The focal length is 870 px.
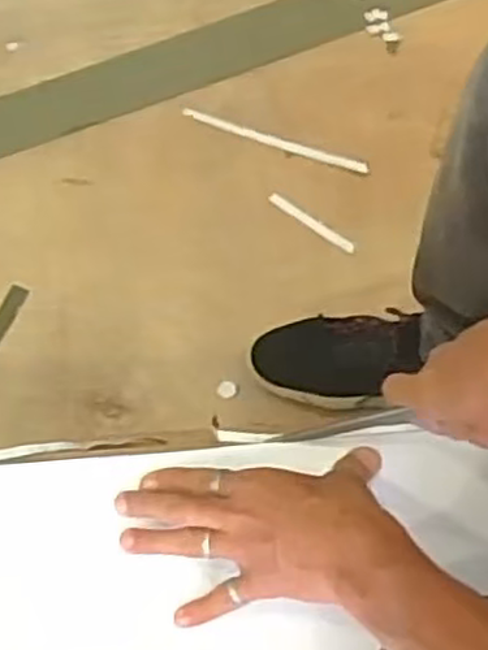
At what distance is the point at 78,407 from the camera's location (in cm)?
95.2

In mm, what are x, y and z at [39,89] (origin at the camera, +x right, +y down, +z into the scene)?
(-254, -293, 1071)

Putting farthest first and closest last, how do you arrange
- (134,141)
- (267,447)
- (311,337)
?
1. (134,141)
2. (311,337)
3. (267,447)

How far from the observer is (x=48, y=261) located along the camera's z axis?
1.003 metres

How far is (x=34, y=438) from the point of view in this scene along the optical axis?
931 mm

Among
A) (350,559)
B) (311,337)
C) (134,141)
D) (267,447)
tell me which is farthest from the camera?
(134,141)

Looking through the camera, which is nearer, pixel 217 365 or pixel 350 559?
pixel 350 559

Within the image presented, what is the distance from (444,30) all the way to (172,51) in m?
0.344

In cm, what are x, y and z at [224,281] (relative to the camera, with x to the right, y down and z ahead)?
(-2.3, -5.0, 100.3)

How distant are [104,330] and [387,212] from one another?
35.6 cm

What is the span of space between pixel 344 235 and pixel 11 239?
390 mm

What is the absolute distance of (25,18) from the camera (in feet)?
3.576

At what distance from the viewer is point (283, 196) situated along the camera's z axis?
40.88 inches

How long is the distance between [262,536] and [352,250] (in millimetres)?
565

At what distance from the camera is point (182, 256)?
1.011 m

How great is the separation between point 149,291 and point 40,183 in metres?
0.189

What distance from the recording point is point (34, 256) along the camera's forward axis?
3.293 feet

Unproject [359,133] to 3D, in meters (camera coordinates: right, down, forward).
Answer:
(0.139, -0.232, 1.065)

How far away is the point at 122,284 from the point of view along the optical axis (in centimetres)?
99.6

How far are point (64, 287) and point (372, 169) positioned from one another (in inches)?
15.39

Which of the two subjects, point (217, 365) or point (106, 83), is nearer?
point (217, 365)

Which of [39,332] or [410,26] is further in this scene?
[410,26]

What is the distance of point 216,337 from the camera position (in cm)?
98.4
